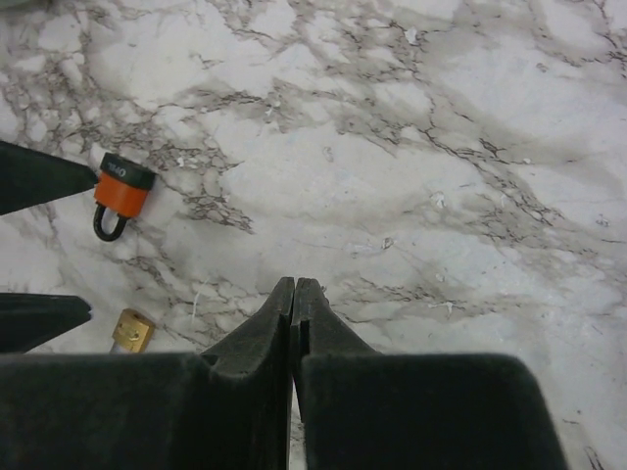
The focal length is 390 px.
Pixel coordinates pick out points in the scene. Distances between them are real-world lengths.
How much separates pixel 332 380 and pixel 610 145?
11.04 inches

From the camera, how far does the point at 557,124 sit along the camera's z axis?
9.63 inches

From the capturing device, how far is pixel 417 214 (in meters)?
0.27

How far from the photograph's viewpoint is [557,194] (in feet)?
0.79

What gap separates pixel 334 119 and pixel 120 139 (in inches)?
7.76

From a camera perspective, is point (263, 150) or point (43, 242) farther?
point (43, 242)

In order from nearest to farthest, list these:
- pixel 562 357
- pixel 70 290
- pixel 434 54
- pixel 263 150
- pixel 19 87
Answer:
pixel 562 357 < pixel 434 54 < pixel 263 150 < pixel 70 290 < pixel 19 87

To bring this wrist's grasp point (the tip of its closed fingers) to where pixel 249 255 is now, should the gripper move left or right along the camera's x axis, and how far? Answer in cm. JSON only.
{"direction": "left", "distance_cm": 4.4}

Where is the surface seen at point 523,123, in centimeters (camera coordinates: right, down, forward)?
(13.7, -7.4, 25.1)

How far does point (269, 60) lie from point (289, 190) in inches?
4.29

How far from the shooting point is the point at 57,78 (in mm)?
374

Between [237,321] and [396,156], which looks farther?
[237,321]

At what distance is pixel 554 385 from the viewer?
0.23 m

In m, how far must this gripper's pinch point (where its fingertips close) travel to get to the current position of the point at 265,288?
0.15

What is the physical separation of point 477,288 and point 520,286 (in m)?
0.03

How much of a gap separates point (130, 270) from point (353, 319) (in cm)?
19.6

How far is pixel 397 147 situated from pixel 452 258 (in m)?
0.09

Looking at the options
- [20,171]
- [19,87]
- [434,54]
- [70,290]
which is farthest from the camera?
[19,87]

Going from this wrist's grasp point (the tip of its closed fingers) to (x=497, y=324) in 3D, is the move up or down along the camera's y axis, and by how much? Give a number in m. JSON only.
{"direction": "down", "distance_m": 0.038}

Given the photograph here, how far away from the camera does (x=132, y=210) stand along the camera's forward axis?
0.32 m

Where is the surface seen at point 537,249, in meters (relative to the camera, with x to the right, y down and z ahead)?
(0.140, 0.008, 0.242)

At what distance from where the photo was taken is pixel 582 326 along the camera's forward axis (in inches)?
9.11

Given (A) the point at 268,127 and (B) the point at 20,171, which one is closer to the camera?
(B) the point at 20,171

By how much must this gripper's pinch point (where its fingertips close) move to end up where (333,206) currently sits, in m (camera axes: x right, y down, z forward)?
(0.020, -0.041, 0.133)

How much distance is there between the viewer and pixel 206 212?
312mm

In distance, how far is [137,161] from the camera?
0.34 meters

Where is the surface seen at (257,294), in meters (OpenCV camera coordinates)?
(-0.044, 0.044, 0.294)
